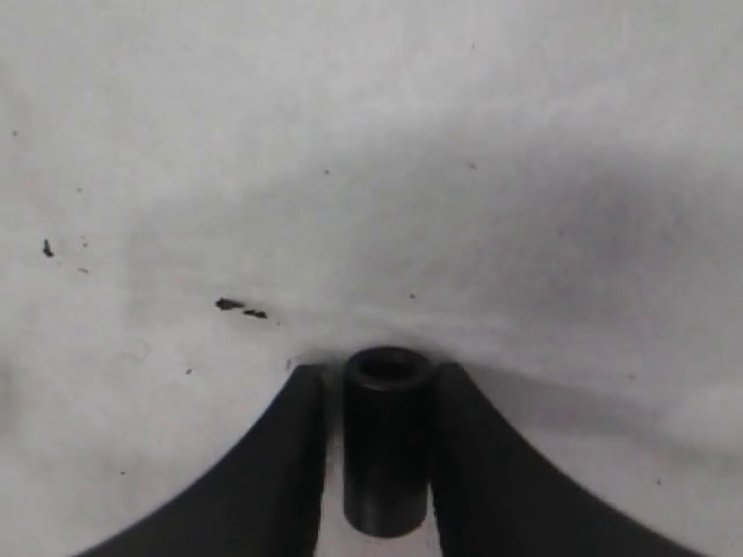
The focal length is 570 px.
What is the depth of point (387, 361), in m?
0.117
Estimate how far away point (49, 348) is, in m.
0.125
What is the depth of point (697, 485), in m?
0.131
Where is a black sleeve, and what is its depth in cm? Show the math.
Location: (387, 447)
Opposite edges: (344, 438), (427, 445)
Span in pixels = sqrt((427 - 344)**2 + (445 - 438)**2) = 83 px
True span ~ 1.7 cm
Distance = focal length * true span / span in pixels = 570 * 1.7 / 83 = 11.7 cm
